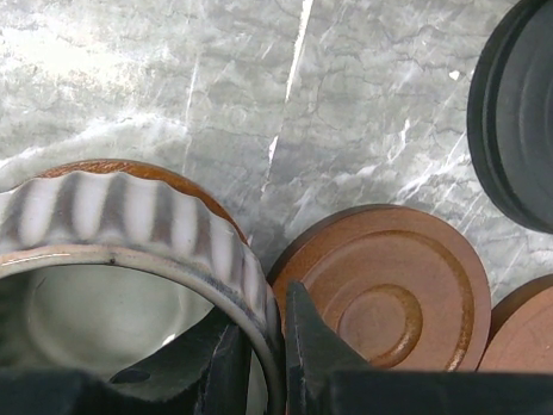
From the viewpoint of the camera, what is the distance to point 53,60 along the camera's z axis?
6.47 inches

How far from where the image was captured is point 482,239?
0.709 feet

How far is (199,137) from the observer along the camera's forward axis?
0.589 feet

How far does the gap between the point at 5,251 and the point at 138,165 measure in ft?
0.263

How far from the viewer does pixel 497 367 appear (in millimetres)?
218

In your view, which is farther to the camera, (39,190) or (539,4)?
(539,4)

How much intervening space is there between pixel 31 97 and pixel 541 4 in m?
0.199

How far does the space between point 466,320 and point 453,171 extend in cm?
6.8

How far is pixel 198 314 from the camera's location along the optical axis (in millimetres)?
167

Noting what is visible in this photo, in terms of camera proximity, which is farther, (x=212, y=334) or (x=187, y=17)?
(x=187, y=17)

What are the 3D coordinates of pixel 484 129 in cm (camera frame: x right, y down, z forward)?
(8.7, -3.3, 19.7)

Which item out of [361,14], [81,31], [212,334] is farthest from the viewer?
[361,14]

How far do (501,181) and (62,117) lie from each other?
177mm

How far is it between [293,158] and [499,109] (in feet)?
0.285

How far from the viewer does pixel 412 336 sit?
0.209 meters

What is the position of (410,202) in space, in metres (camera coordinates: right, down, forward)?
(0.059, -0.002, 0.205)

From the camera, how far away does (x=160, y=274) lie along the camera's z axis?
97mm

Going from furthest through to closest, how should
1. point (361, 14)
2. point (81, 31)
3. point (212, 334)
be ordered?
1. point (361, 14)
2. point (81, 31)
3. point (212, 334)

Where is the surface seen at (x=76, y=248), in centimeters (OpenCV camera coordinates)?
(-3.9, 0.8, 9.2)

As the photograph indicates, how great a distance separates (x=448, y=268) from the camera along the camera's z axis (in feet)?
0.665

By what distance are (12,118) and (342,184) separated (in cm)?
12.4

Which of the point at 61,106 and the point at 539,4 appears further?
the point at 539,4

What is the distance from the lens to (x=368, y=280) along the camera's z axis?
0.645ft
